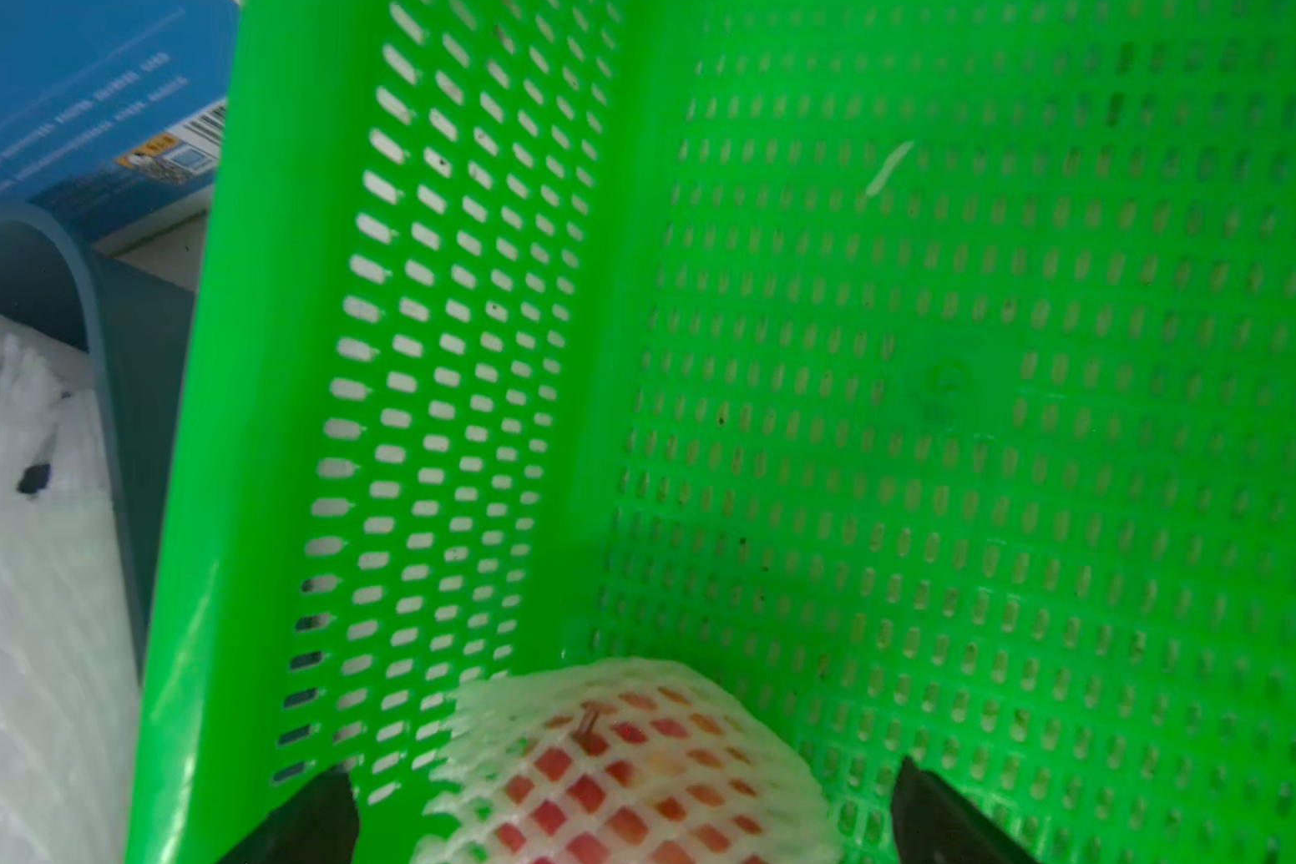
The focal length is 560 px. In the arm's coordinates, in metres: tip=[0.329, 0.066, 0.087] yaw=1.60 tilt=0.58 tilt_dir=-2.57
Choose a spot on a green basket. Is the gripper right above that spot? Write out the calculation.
Green basket: at (959, 433)
Spot straight below the gripper: (678, 715)
Error right in the image ≈ 0.065 m
Error up in the image ≈ 0.063 m
Image right, in the arm's axes = (cos(yaw), sin(yaw)) = (cos(1.60), sin(1.60)) = (-0.029, 1.000)
Image up, in the arm's axes = (-sin(yaw), cos(yaw)) = (-1.000, -0.029)
Move = error right × image right + error up × image up = 0.065 × (-0.029, 1.000) + 0.063 × (-1.000, -0.029) = (-0.065, 0.063) m
New position = tip + move = (0.329, 0.066) + (-0.065, 0.063) = (0.264, 0.129) m
Length of the move = √((-0.065)² + 0.063²) = 0.091 m
Lined up (within 0.02 m)? 0.091 ≥ 0.02, so no
